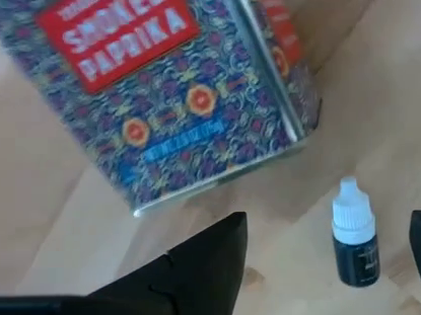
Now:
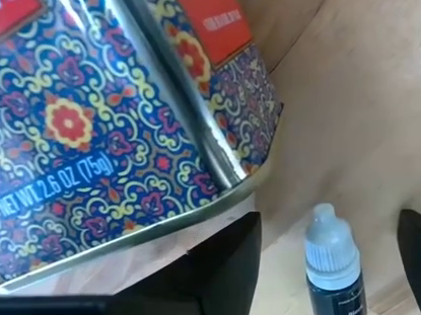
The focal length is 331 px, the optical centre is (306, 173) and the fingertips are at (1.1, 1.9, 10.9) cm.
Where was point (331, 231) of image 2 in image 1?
[354, 195]
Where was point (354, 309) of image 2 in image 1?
[370, 262]
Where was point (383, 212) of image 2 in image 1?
[394, 188]
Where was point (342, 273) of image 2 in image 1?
[361, 231]
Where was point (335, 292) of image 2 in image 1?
[354, 246]
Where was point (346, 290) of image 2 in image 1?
[363, 245]
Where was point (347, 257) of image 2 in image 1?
[366, 219]
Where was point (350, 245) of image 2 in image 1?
[368, 211]
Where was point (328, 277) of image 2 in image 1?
[349, 233]
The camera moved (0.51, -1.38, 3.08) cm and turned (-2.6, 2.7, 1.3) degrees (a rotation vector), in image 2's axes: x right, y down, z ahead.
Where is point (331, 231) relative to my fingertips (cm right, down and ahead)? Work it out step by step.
In image 1: (354, 195)
Lens distortion: small
With the camera's turn undone = (354, 195) rotated by (2.6, -2.7, -1.3) degrees = (338, 179)
Disparity in y = 179 − 231 = -52 px
Pixels from centre = 179 − 173 = 6 px
Depth = (focal length × move down − pixels from centre × move ahead) ÷ disparity = (331 × (-1.38) − 6 × 3.08) ÷ (-52) = (-456.78 − 18.48) ÷ (-52) = -475.26 ÷ (-52) = 9.1 cm
Right of the camera = (x − centre x) × depth ÷ focal length = (331 − 306) × 9.1 ÷ 331 = 0.7 cm
Down from the camera = (y − centre y) × depth ÷ focal length = (231 − 173) × 9.1 ÷ 331 = 1.6 cm
From the fingertips = (right, down, depth) − fingertips = (0.7, 1.6, 9.1) − (1.1, 1.9, 10.9) = (-0.4, -0.3, -1.8) cm
Between the fingers? yes
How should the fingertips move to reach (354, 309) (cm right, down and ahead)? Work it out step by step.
In image 1: (370, 262)
Lens distortion: small
With the camera's turn undone = (370, 262) rotated by (2.6, -2.7, -1.3) degrees = (355, 244)
Disparity in y = 244 − 309 = -65 px
Pixels from centre = 244 − 173 = 71 px
Depth = (focal length × move down − pixels from centre × move ahead) ÷ disparity = (331 × (-1.38) − 71 × 3.08) ÷ (-65) = (-456.78 − 218.68) ÷ (-65) = -675.46 ÷ (-65) = 10.4 cm
Right of the camera = (x − centre x) × depth ÷ focal length = (354 − 306) × 10.4 ÷ 331 = 1.5 cm
Down from the camera = (y − centre y) × depth ÷ focal length = (309 − 173) × 10.4 ÷ 331 = 4.3 cm
From the fingertips = (right, down, depth) − fingertips = (1.5, 4.3, 10.4) − (1.1, 1.9, 10.9) = (0.4, 2.4, -0.5) cm
Between the fingers? no
